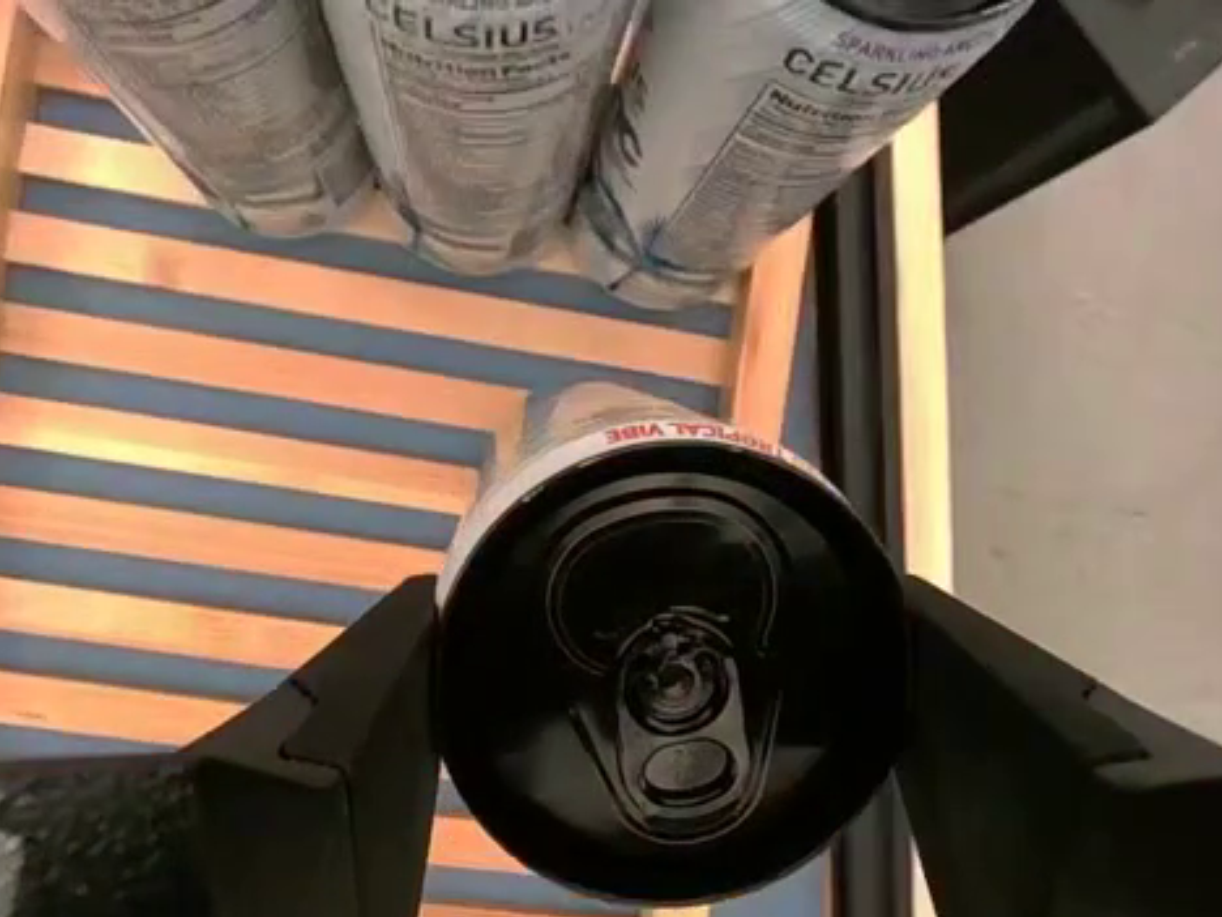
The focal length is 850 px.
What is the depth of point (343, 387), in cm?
25.8
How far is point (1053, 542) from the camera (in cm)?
116.8
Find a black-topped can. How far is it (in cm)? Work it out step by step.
Position in the image: (669, 667)
Opposite edges: (443, 576), (896, 749)
Size in pixels = √((896 - 443)² + (749 - 576)²) = 485 px
True size ≈ 5.3 cm
Distance = focal length × true size / size in pixels = 850 × 5.3 / 485 = 9.3 cm
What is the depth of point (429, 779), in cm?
8.8
